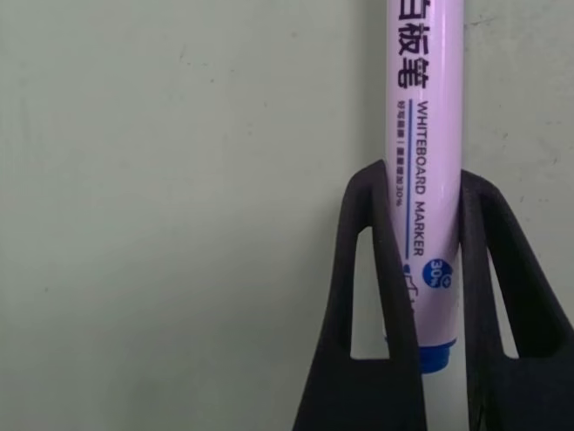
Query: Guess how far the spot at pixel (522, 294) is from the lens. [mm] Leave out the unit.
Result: 112
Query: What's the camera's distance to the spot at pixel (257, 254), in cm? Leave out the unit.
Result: 14.7
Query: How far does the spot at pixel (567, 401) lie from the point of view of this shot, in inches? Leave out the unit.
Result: 3.4
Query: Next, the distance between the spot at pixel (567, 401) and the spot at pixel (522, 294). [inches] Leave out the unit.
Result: 1.2
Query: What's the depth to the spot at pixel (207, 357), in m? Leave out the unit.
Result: 0.154
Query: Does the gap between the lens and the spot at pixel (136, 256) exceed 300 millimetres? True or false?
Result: false
